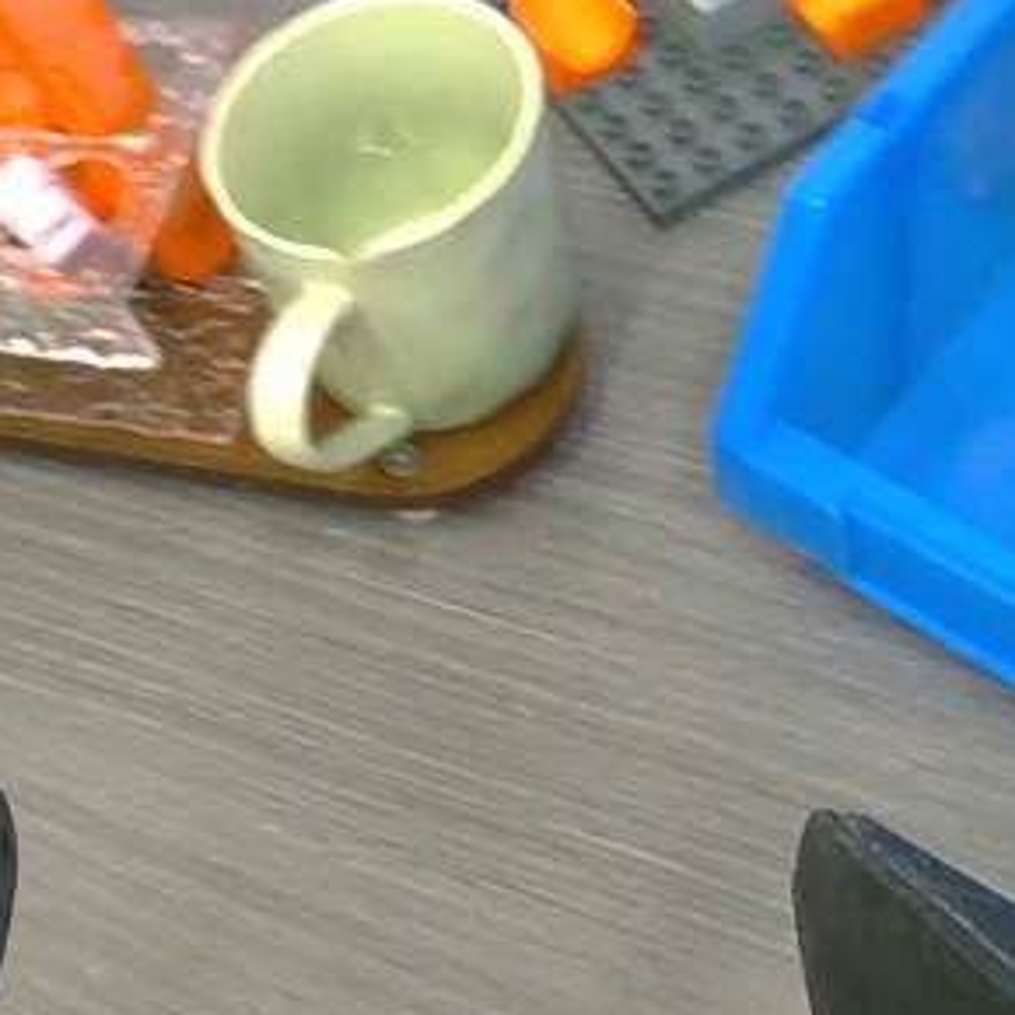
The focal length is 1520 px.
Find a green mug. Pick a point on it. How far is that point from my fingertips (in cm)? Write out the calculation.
Where the fingertips would meet: at (389, 841), depth ~ 14.9 cm
Green mug: at (376, 159), depth ~ 43.3 cm
Ahead = object depth - fingertip depth = 43.3 - 14.9 = 28.4 cm
Right of the fingertips ~ -1.0 cm
Down from the fingertips ~ -16.3 cm
Distance = sqrt(ahead**2 + right**2 + down**2) = sqrt(28.4**2 + (-1.0)**2 + (-16.3)**2) = 32.8 cm
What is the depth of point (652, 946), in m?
0.39
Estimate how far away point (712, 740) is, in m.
0.41
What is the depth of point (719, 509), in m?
0.44
